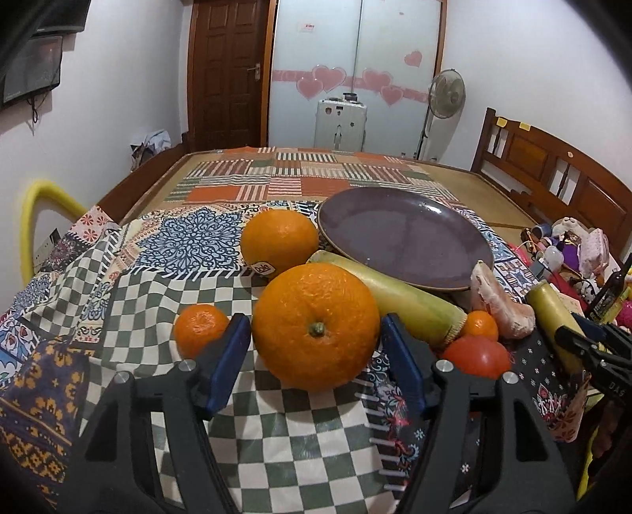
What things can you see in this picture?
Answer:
Oranges, a dark plate, green stalks, a tomato-like red fruit, patchwork cloth, a fan, a suitcase, a door
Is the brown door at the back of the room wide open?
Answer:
No, it's closed.
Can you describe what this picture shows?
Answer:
A gripper reaches toward a large orange on a patterned patchwork cloth, with other produce and a dark plate nearby in a bedroom.
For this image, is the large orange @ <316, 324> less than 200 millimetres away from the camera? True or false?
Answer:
true
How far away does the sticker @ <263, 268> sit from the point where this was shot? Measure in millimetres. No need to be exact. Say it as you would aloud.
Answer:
one hundred seventy-three millimetres
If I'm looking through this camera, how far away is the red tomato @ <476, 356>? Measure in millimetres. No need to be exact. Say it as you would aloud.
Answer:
ninety-seven millimetres
